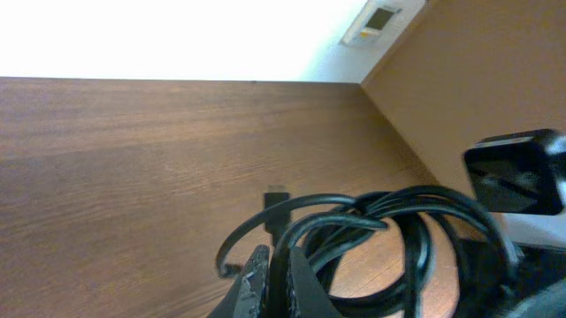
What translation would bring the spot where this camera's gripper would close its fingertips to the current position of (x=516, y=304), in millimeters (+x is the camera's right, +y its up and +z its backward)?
(100, -28, -25)

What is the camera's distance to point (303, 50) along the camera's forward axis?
0.686 m

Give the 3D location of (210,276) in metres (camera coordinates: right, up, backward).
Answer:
(-0.095, -0.153, -0.373)

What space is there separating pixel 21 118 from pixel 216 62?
326 millimetres

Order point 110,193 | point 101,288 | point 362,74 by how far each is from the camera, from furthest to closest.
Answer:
point 362,74 > point 110,193 > point 101,288

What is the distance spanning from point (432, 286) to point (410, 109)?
502mm

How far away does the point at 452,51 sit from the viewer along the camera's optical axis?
747 millimetres

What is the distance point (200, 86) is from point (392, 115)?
0.599 m

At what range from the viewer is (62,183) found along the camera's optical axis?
0.356m

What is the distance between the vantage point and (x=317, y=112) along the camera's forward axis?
72.9 centimetres

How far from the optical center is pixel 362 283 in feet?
1.580

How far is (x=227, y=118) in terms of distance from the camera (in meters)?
0.563

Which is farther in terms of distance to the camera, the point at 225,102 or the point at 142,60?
the point at 225,102

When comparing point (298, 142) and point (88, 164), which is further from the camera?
point (298, 142)

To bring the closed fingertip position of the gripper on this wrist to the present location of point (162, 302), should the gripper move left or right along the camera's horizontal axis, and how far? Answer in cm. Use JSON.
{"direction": "left", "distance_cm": 14.0}

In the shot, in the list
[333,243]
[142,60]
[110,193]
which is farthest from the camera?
[142,60]

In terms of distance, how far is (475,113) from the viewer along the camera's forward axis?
2.395 feet

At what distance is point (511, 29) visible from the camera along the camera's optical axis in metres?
0.651

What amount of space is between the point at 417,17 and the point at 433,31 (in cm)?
5.9

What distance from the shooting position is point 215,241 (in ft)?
1.328

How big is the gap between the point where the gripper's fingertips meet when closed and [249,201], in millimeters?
383

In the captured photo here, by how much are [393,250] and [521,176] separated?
44.9 cm

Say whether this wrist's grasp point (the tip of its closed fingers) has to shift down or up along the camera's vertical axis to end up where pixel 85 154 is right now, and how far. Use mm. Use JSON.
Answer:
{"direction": "up", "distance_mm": 41}

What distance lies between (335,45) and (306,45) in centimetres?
9.7

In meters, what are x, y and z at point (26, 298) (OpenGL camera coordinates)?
(-0.253, -0.137, -0.280)

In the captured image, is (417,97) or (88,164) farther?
(417,97)

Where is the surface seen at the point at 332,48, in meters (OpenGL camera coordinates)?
(0.124, 0.285, -0.734)
